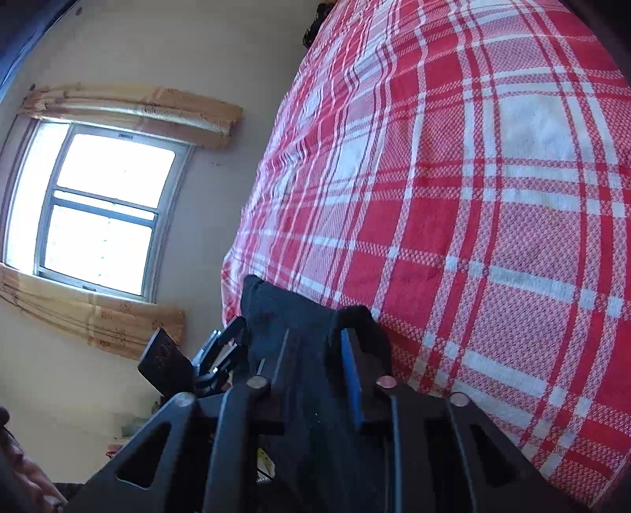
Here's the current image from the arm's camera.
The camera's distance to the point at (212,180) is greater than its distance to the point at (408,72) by 42.1 inches.
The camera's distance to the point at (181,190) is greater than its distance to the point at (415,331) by 40.5 inches.
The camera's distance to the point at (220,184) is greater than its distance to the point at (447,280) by 44.7 inches.
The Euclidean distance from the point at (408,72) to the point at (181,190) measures 52.4 inches.
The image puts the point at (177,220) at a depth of 45.8 inches.
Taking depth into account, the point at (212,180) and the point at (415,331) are 54.6 inches apart.
